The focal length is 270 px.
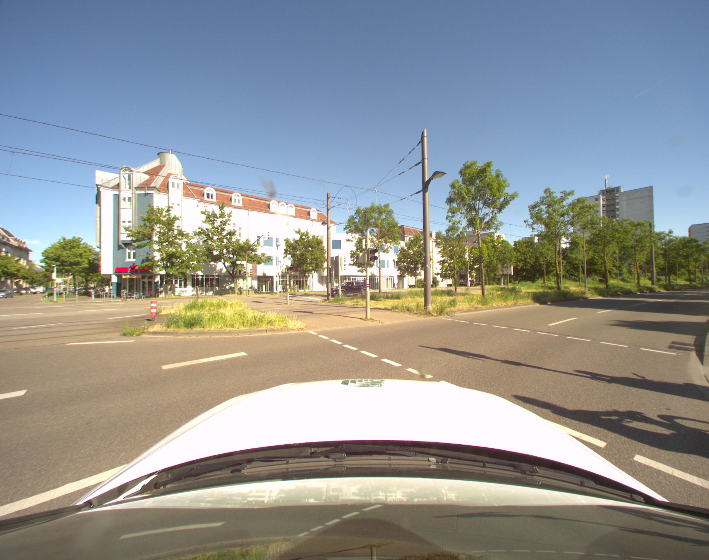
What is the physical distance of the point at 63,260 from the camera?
3918 centimetres

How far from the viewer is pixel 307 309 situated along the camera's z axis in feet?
46.9

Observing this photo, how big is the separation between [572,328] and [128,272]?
43.9m

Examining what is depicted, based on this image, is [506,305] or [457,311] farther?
[506,305]

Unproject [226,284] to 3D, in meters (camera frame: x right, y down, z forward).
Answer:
(-20.71, 0.89, 41.36)

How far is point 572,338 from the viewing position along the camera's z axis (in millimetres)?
7011

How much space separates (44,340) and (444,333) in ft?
36.3

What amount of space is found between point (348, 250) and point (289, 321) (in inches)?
1694

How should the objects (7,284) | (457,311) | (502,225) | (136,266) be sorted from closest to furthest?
(457,311) → (502,225) → (136,266) → (7,284)

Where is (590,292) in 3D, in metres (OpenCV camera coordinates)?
(18.86, 1.17, 21.60)

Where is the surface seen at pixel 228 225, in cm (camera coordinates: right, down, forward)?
(-2079, -829, 4204)

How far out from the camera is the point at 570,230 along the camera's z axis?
2194 cm

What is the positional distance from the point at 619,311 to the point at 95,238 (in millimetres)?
51704

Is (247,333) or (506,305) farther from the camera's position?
(506,305)

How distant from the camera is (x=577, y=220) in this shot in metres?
19.3

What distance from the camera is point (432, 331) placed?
799 centimetres

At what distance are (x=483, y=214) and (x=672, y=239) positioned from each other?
1498 inches

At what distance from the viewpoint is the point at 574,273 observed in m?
70.4

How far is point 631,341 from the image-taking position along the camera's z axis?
6.87 m

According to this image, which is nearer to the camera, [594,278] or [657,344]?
[657,344]

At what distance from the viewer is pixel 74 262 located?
4226cm

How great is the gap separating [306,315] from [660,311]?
17.0 meters

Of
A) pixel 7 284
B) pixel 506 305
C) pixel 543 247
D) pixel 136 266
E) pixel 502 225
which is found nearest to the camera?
pixel 506 305
